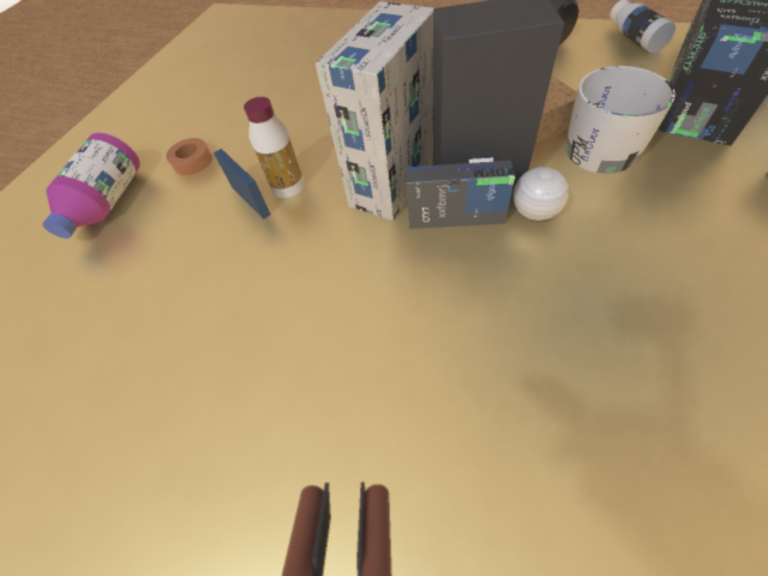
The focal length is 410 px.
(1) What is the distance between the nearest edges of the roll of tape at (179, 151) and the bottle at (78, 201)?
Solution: ~3.5 cm
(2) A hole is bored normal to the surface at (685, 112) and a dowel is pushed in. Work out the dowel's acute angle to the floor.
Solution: ~0°
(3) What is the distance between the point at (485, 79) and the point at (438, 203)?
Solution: ~12.5 cm
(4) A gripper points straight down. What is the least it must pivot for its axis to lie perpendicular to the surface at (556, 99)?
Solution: ~1°
